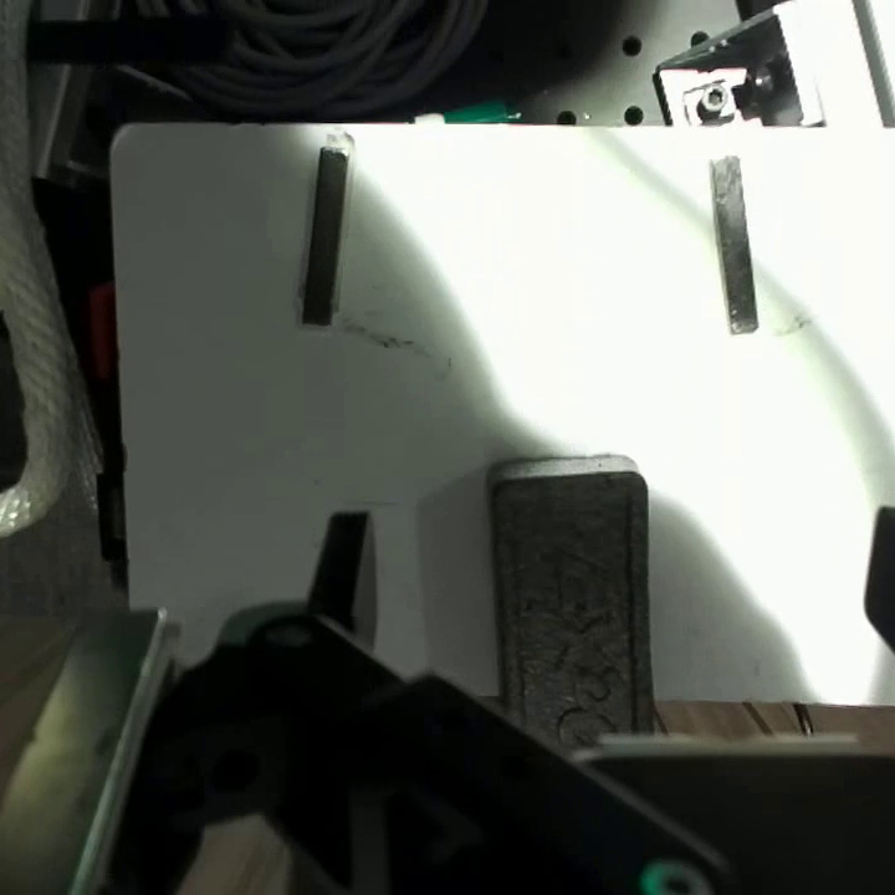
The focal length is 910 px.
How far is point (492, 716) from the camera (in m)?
0.092
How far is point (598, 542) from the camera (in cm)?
29.9
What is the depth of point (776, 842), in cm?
8.4
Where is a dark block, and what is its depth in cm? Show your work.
Position in the image: (571, 602)
Edges: (495, 606), (648, 598)
Size in pixels = sqrt((648 - 495)^2 + (606 - 598)^2) = 153 px
True size ≈ 5.0 cm
Distance from the camera = focal length * true size / size in pixels = 910 * 5.0 / 153 = 29.7 cm
